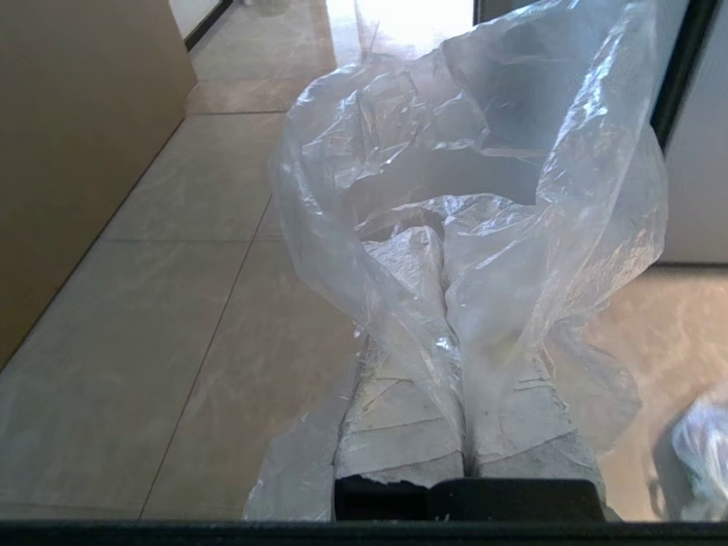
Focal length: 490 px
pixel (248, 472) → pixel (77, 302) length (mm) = 600
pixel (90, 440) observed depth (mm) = 868
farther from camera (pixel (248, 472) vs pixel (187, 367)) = pixel (187, 367)
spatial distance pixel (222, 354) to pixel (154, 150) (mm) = 814
